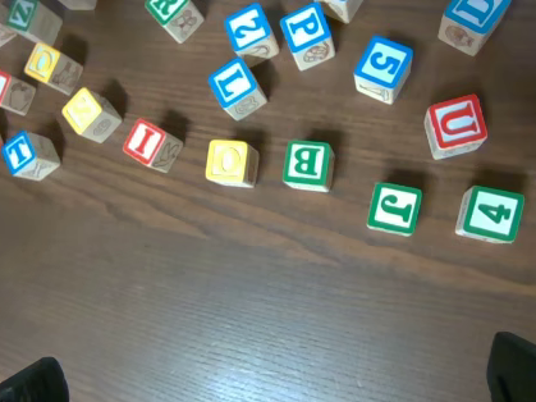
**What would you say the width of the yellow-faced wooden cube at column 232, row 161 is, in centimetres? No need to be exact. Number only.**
4

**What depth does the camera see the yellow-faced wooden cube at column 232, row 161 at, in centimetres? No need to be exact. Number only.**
30

